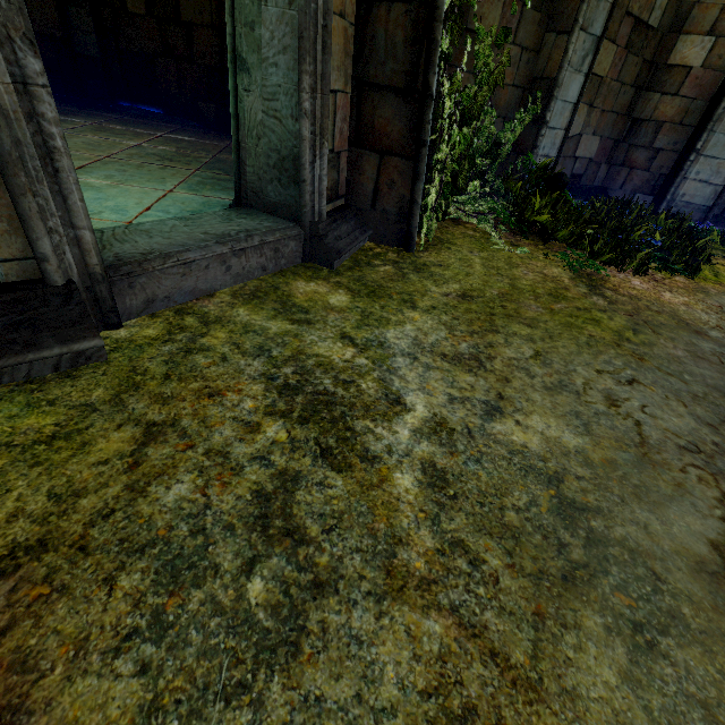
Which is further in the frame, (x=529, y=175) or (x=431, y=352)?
(x=529, y=175)

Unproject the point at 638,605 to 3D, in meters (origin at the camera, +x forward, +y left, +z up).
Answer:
(1.25, -0.95, -0.84)

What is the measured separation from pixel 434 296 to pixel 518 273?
110 cm

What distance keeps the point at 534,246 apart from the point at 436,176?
5.39 ft

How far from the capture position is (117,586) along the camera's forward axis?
109 centimetres

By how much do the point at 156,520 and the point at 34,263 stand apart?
1456 mm

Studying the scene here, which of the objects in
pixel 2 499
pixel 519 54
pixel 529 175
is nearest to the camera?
pixel 2 499

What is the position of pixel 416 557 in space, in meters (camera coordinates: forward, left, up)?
(1.29, -0.19, -0.70)

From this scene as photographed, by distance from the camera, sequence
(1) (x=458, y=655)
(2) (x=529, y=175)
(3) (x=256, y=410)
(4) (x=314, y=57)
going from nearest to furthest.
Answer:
(1) (x=458, y=655)
(3) (x=256, y=410)
(4) (x=314, y=57)
(2) (x=529, y=175)

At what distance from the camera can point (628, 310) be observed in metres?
3.25

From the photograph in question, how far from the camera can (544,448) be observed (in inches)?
72.0

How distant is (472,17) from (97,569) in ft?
21.8

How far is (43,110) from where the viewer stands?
5.01 ft

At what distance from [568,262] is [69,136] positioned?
7.06 meters

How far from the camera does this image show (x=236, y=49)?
8.68 ft

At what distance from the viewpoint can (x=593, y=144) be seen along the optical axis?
24.1ft

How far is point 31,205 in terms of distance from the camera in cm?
159

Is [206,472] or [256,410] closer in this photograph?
[206,472]

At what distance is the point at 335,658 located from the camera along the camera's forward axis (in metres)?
1.02

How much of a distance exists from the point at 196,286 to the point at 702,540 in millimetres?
3012

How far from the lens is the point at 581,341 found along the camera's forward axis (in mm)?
2691

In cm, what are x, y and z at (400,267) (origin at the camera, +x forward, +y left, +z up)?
(351, -37, 92)

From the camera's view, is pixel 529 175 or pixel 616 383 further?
pixel 529 175
